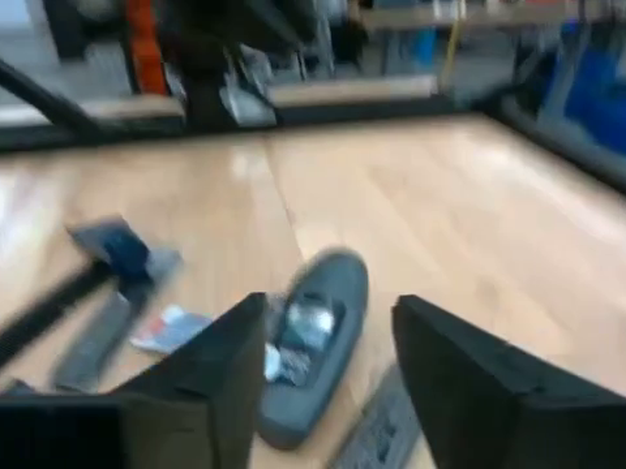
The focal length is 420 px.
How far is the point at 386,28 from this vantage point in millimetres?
1773

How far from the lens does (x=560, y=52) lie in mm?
2642

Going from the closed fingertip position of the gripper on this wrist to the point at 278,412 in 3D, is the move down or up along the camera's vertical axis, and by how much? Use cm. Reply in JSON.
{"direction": "down", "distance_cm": 6.2}

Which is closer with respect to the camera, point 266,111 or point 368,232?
point 368,232

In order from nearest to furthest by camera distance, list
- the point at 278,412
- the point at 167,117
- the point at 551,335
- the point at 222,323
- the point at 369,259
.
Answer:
the point at 222,323
the point at 278,412
the point at 551,335
the point at 369,259
the point at 167,117

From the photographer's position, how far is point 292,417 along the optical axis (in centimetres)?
19.0

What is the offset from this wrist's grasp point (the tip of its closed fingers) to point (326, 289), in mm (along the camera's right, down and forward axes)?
(3, 10, 114)

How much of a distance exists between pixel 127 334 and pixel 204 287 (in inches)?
2.39

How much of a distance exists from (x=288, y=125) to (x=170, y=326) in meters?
0.345

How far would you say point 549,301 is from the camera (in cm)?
29.7

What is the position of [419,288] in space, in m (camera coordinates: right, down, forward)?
(0.074, 0.038, 0.303)

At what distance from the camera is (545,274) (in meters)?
0.321

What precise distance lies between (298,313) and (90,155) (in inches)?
15.27

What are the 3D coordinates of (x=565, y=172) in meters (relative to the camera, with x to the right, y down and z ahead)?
(0.264, -0.065, 0.460)

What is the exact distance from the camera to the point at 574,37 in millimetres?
2524

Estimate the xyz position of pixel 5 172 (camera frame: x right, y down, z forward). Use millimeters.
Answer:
(-334, -68, 437)

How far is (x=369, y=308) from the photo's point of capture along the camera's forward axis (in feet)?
0.935

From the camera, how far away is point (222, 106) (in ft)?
1.666

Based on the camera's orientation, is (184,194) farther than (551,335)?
Yes

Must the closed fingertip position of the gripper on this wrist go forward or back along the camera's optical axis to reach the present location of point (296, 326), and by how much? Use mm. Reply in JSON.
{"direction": "forward", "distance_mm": 98}

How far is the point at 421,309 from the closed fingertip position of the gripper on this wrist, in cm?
2.5

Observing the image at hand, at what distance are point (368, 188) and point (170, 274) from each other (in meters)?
0.212

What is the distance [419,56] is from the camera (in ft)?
10.097

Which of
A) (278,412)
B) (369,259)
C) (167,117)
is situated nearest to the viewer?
(278,412)

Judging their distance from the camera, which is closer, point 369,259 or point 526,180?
point 369,259

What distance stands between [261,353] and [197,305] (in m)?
0.201

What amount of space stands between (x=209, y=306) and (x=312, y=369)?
108mm
